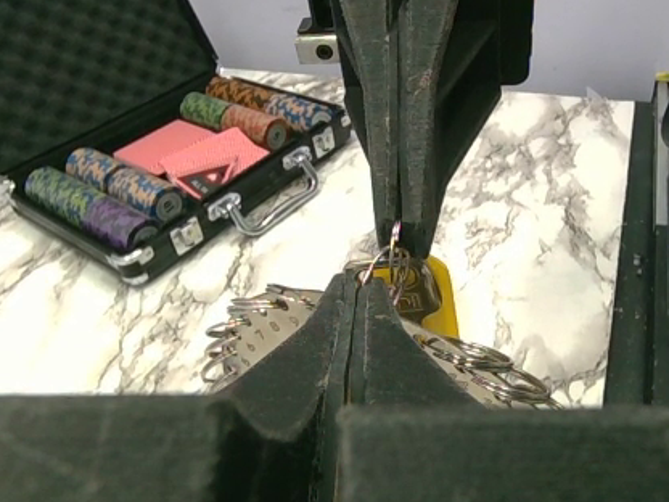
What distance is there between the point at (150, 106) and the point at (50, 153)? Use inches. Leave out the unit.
4.9

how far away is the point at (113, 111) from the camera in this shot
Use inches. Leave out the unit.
28.4

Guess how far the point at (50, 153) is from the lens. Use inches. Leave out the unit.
26.6

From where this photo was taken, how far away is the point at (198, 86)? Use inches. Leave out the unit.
30.4

